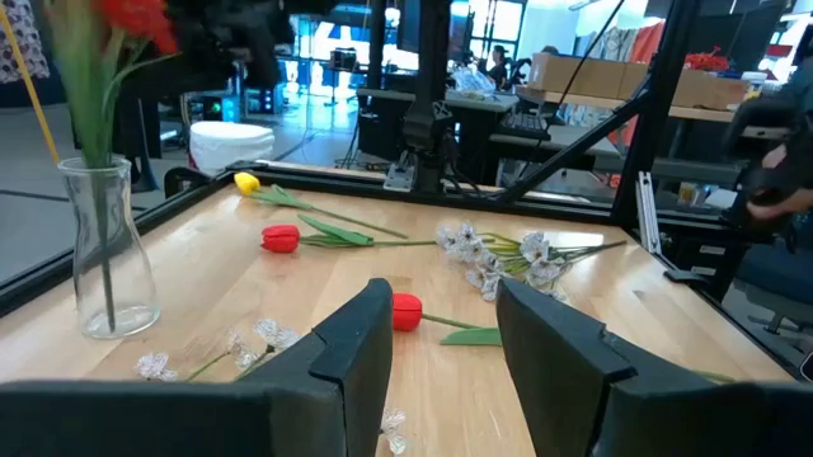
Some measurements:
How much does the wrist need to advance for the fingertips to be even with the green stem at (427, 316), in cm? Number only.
27
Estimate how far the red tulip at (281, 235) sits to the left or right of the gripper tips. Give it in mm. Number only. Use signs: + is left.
+172
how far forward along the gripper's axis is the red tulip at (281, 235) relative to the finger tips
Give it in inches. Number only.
15
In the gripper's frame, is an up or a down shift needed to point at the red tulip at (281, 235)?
down
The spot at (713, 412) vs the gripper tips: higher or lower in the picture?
lower
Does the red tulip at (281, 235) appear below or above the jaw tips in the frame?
above
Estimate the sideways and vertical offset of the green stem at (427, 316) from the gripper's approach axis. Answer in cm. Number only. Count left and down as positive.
[-1, +17]
